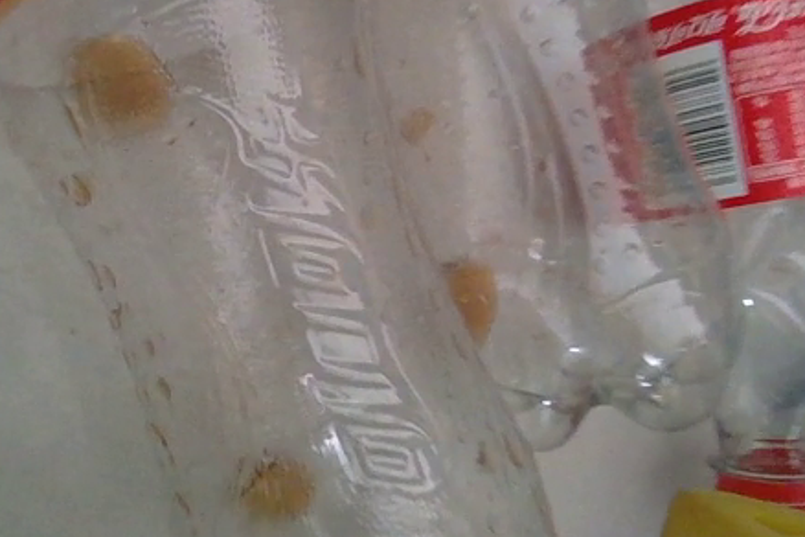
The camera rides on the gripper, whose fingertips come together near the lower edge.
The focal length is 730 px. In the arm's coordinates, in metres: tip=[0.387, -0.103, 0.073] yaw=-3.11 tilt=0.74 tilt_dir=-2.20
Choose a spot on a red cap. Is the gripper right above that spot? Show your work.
Red cap: pixel (787, 469)
Going straight down, the gripper lands at: (178, 471)
Gap right in the picture ≈ 0.135 m
Gap up in the picture ≈ -0.007 m
Picture right, in the arm's axes = (cos(yaw), sin(yaw)) = (cos(-3.11), sin(-3.11)) = (-1.000, -0.032)
Picture up, in the arm's axes = (-sin(yaw), cos(yaw)) = (0.032, -1.000)
Move = gap right × picture right + gap up × picture up = 0.135 × (-1.000, -0.032) + (-0.007) × (0.032, -1.000) = (-0.135, 0.003) m
New position = tip + move = (0.387, -0.103) + (-0.135, 0.003) = (0.252, -0.100) m
Length of the move = √((-0.135)² + 0.003²) = 0.135 m
Lined up (within 0.02 m)? 0.135 ≥ 0.02, so no
